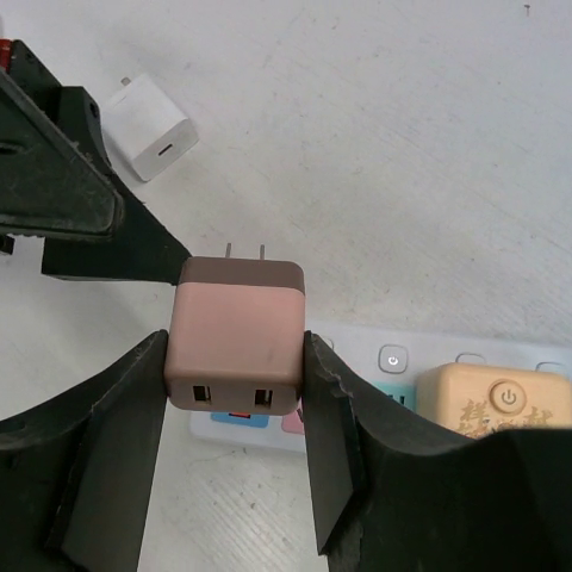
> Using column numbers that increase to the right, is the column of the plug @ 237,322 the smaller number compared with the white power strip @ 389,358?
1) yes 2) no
1) yes
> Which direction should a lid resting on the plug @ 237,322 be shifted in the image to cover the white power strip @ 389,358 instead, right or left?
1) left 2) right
2) right
